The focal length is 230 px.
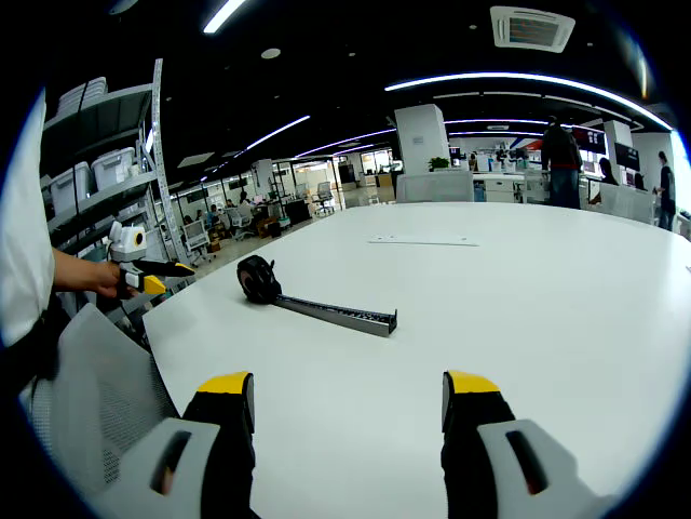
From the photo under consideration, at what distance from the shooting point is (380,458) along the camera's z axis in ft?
0.423

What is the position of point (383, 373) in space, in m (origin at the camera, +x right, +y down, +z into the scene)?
(0.035, 0.109, 0.215)

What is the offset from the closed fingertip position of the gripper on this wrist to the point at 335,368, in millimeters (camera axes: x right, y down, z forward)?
(-20, 50, 109)

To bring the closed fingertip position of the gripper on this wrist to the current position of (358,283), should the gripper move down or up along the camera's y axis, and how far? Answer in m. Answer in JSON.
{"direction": "up", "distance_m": 0.032}

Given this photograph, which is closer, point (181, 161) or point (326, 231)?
point (326, 231)

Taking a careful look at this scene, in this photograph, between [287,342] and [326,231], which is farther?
[326,231]

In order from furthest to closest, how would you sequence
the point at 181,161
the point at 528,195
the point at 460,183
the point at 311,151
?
1. the point at 311,151
2. the point at 181,161
3. the point at 528,195
4. the point at 460,183

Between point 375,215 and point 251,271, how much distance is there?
2.211 ft

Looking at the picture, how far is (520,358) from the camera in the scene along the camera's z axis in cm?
17.7

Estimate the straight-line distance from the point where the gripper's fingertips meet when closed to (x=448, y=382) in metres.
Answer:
0.063

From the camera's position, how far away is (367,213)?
102.5cm

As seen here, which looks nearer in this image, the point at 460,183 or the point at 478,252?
the point at 478,252

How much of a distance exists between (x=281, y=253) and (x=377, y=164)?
5.230 metres

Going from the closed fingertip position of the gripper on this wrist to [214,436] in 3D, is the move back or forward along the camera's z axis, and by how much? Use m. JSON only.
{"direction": "back", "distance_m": 0.059}

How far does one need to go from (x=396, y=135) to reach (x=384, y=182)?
1.287 meters

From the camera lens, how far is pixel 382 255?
51.4 cm

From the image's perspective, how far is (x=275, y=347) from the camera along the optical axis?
28.3 cm

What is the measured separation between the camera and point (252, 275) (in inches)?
15.24

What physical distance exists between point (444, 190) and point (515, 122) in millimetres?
6411

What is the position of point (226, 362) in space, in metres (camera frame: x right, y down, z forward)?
(-0.169, 0.131, 0.261)

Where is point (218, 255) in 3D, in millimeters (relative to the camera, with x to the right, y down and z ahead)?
(-2609, -225, 4026)

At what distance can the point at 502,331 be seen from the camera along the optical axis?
8.73 inches

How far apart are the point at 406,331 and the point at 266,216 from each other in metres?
5.097

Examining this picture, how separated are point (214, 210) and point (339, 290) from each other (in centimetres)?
590.8

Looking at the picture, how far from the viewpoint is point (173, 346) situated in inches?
11.98

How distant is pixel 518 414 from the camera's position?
4.86 inches

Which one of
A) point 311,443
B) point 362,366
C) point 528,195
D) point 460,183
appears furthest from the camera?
point 528,195
